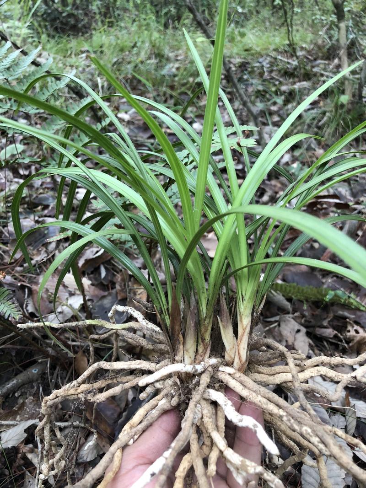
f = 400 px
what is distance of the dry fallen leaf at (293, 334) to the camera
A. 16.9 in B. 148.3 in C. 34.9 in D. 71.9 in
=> A
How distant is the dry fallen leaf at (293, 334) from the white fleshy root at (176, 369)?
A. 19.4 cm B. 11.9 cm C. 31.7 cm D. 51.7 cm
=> A
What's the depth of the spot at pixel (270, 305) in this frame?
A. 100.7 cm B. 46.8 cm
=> B
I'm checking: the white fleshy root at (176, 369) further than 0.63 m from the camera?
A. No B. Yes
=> A
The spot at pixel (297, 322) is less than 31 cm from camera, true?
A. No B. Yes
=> A
